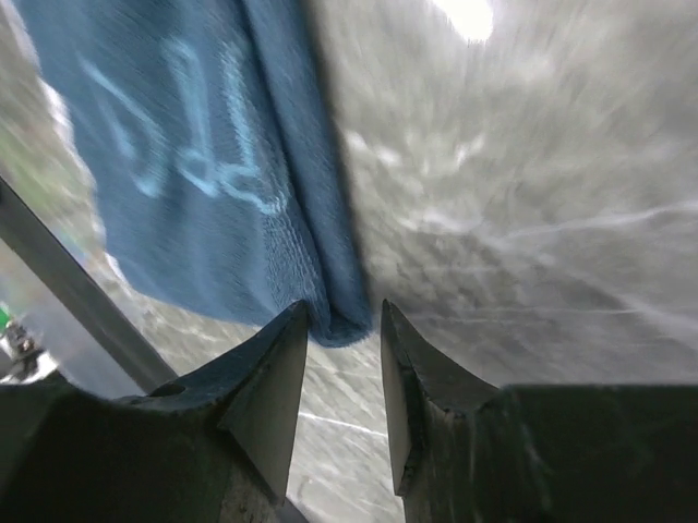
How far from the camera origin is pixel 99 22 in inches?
5.48

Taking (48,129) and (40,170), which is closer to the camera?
(48,129)

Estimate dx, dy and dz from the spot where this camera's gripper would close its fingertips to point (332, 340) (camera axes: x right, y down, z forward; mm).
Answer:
(-4, 11, 7)

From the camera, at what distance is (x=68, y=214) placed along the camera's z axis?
0.975 feet

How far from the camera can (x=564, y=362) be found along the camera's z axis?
0.406 feet

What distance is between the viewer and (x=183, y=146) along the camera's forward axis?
0.150 meters

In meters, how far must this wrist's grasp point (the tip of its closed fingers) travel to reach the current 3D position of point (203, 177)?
0.068

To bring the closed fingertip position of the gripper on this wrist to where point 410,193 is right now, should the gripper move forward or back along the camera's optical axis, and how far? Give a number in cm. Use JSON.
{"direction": "back", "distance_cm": 2.7}

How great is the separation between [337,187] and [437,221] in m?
0.033

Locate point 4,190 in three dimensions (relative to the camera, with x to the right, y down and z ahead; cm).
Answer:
(-29.0, -5.7, 34.8)

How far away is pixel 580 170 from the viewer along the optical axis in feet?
0.306

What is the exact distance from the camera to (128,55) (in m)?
0.140

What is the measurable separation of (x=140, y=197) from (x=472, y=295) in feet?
0.457

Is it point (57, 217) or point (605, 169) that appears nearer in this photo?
point (605, 169)

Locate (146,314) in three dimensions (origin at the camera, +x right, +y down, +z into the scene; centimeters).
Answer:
(-15.7, 4.1, 31.7)

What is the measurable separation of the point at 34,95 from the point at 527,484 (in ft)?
0.946

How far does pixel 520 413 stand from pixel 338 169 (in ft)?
0.360

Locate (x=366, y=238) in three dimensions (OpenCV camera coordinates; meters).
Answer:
(0.003, -0.007, 0.142)

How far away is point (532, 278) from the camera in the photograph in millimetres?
115

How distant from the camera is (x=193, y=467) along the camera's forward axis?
5.7cm

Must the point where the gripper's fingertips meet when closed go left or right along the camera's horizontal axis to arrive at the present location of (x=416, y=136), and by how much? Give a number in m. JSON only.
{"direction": "right", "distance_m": 0.021}

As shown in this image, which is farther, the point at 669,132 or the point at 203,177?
the point at 203,177

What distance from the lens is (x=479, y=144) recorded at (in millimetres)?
103

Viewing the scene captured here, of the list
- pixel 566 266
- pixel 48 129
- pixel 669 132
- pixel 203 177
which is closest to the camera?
pixel 669 132

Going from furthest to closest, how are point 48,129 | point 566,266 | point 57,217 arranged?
point 57,217 > point 48,129 > point 566,266

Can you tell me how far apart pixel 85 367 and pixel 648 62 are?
68.2 centimetres

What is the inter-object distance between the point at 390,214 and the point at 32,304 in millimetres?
615
